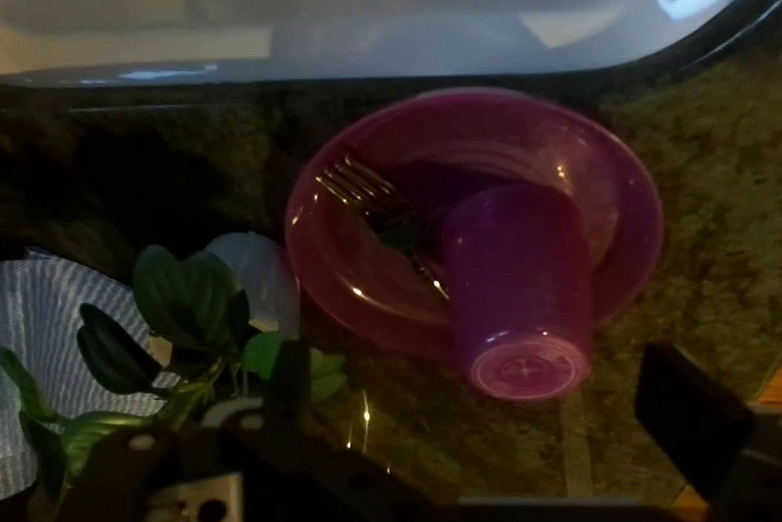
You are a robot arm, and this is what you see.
Does hugging the left side of the frame give more or less clearance from the purple cup than hugging the right side?
more
After spinning the image a full circle, would the purple cup lie right or left of centre?
right
